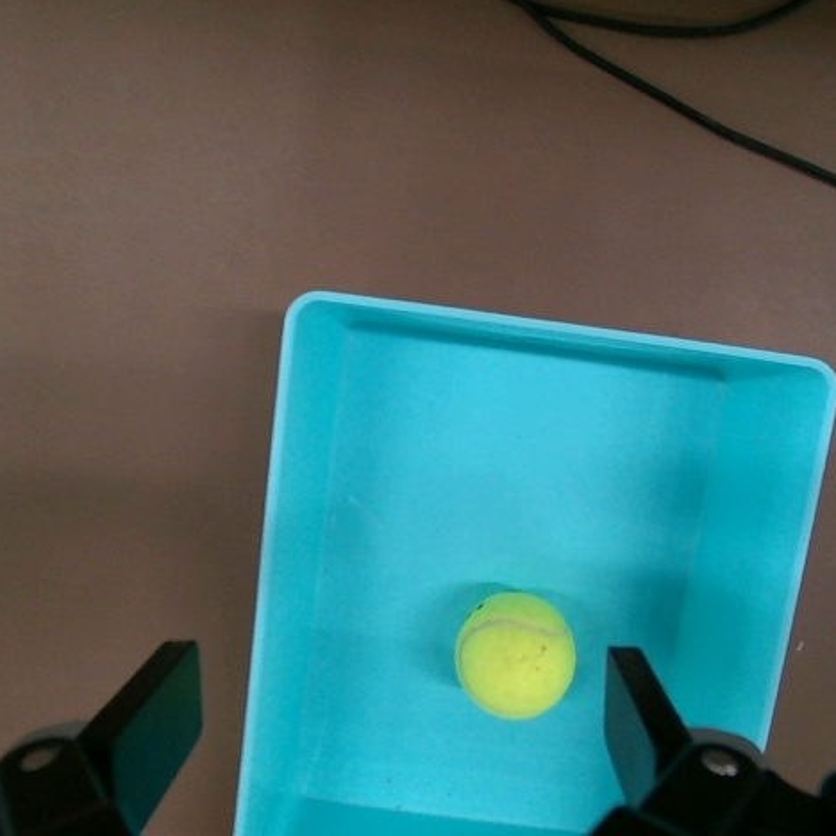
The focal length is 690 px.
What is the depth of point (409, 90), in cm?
37.8
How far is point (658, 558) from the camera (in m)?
0.407
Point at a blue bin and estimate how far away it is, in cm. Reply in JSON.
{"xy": [463, 456], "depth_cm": 40.0}
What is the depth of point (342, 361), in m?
0.390
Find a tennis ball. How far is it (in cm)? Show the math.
Location: (515, 652)
Endpoints: (488, 711), (543, 601)
Size in pixels = sqrt((543 - 488)^2 + (711 - 601)^2) = 123 px
Real size: about 6.3 cm
Depth = focal length * real size / size in pixels = 690 * 6.3 / 123 = 35.3 cm
